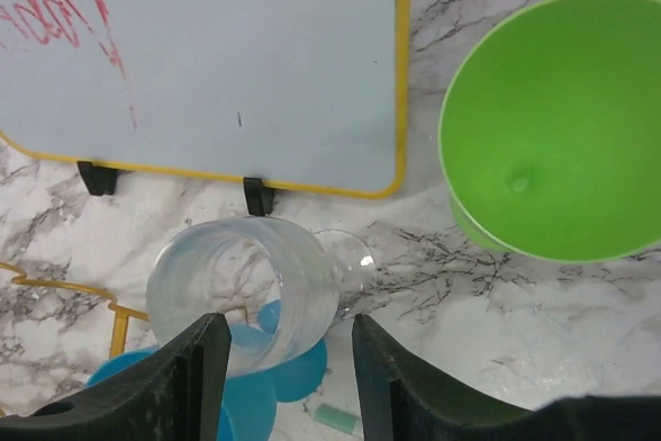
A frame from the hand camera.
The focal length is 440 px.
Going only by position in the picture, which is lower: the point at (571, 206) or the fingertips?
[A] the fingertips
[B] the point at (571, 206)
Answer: A
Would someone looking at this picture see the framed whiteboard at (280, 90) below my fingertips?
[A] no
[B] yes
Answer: A
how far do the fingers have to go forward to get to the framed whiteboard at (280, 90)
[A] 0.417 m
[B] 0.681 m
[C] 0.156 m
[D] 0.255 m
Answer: C
